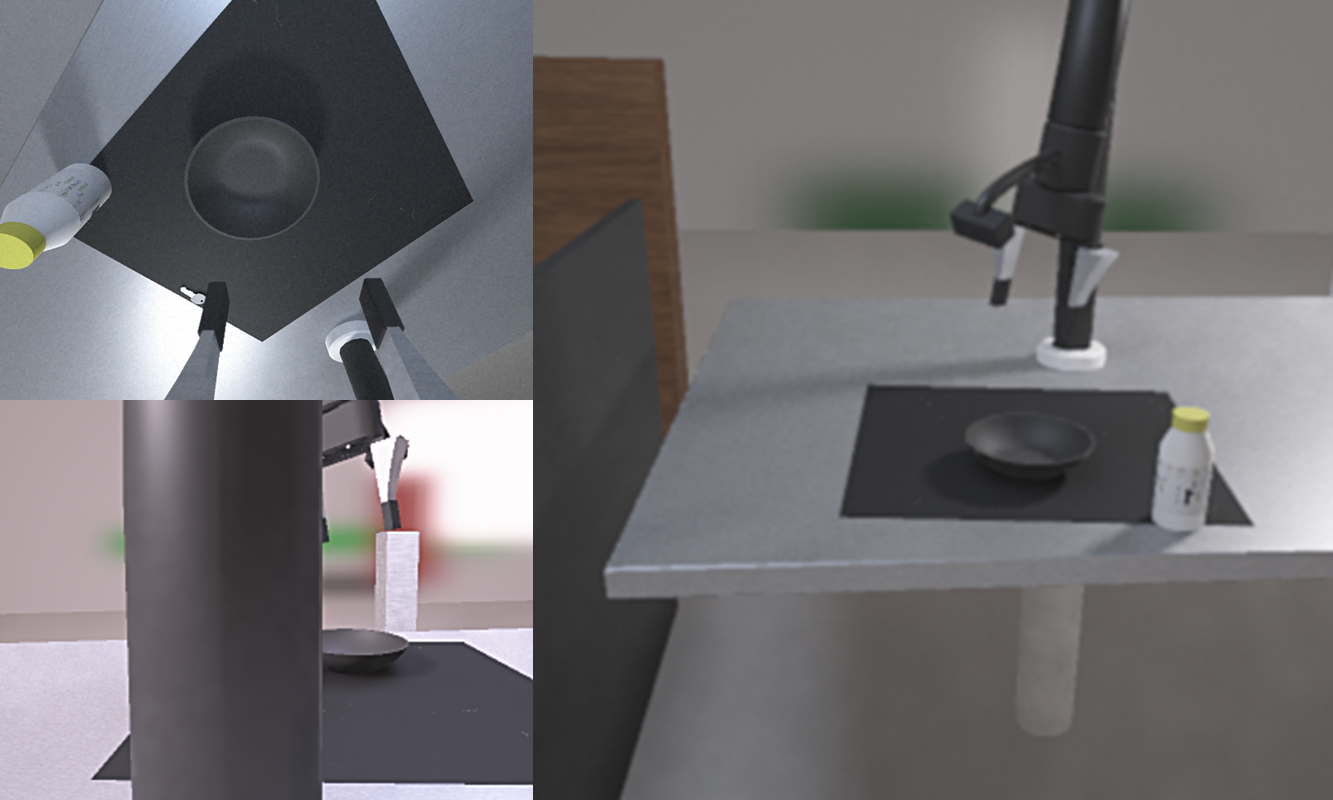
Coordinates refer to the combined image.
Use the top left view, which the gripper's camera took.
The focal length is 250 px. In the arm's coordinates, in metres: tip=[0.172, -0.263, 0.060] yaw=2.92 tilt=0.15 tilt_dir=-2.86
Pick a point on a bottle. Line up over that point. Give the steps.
Bottle: at (51, 213)
Going straight down, the gripper lands at: (264, 184)
Error right in the image ≈ -0.163 m
Error up in the image ≈ 0.027 m (measured in the arm's xy plane; from this camera angle, the point appears below the landing spot)
Image right, in the arm's axes = (cos(yaw), sin(yaw)) = (cos(2.92), sin(2.92)) = (-0.976, 0.220)
Image up, in the arm's axes = (-sin(yaw), cos(yaw)) = (-0.220, -0.976)
Move = error right × image right + error up × image up = -0.163 × (-0.976, 0.220) + 0.027 × (-0.220, -0.976) = (0.153, -0.062) m
Goal = tip + move = (0.172, -0.263) + (0.153, -0.062) = (0.325, -0.325) m
Length of the move = √(0.153² + (-0.062)²) = 0.165 m
Lined up to begin with (within 0.02 m)? 0.165 ≥ 0.02, so no
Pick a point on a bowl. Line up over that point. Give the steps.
Bowl: at (251, 178)
Going straight down, the gripper lands at: (264, 184)
Error right in the image ≈ -0.013 m
Error up in the image ≈ 0.008 m
Image right, in the arm's axes = (cos(yaw), sin(yaw)) = (cos(2.92), sin(2.92)) = (-0.976, 0.220)
Image up, in the arm's axes = (-sin(yaw), cos(yaw)) = (-0.220, -0.976)
Move = error right × image right + error up × image up = -0.013 × (-0.976, 0.220) + 0.008 × (-0.220, -0.976) = (0.011, -0.011) m
Goal = tip + move = (0.172, -0.263) + (0.011, -0.011) = (0.183, -0.274) m
Length of the move = √(0.011² + (-0.011)²) = 0.016 m
Lined up to begin with (within 0.02 m)? 0.016 < 0.02, so yes
